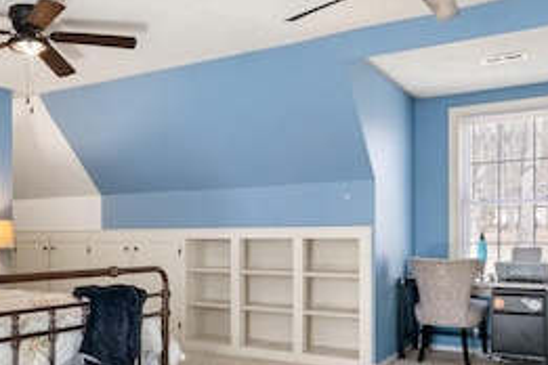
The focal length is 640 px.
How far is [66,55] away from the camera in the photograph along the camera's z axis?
4.86 meters

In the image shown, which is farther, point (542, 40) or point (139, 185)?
point (139, 185)

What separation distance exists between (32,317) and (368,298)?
120 inches

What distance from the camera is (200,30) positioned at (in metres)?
4.47

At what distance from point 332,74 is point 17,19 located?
2358 millimetres

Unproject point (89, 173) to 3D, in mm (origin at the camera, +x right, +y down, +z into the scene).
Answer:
(-1994, -102, 6606)

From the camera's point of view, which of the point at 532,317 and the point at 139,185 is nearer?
the point at 532,317

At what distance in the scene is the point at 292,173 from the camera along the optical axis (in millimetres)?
5727

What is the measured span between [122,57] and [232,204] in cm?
183

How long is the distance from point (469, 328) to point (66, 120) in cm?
414

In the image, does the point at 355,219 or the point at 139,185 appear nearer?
the point at 355,219

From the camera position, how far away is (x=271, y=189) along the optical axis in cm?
592

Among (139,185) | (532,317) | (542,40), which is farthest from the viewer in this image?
(139,185)

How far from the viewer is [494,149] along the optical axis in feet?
20.5

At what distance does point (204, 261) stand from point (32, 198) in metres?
2.44

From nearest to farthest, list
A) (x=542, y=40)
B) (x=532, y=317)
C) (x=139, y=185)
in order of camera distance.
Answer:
(x=542, y=40)
(x=532, y=317)
(x=139, y=185)

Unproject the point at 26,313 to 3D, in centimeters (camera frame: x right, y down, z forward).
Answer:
(-117, 62, 283)

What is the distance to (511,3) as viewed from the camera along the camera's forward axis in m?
4.34

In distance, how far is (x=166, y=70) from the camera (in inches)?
211

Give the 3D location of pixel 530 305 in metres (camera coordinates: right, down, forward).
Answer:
(2.01, 1.01, 5.48)

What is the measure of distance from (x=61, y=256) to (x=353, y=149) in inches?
139

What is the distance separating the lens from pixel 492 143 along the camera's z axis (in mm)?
6254

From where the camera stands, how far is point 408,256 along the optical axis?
6283mm
